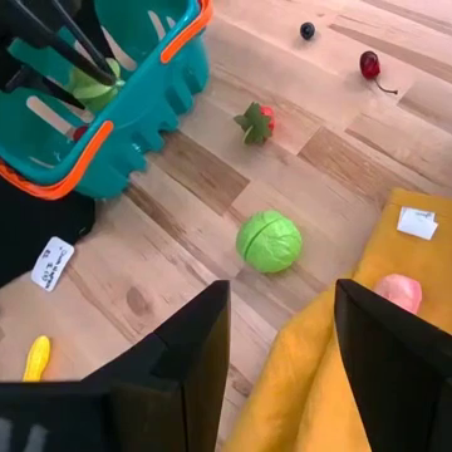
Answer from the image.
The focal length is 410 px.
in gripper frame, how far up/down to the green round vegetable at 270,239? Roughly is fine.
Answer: 6 cm down
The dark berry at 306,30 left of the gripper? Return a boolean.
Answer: false
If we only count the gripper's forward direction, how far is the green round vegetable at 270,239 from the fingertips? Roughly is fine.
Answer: 20 cm
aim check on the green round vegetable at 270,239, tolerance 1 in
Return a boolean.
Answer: false
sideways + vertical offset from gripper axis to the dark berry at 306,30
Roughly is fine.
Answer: 5 cm right, then 10 cm up
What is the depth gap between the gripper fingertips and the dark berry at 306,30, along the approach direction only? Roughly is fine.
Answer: 37 cm
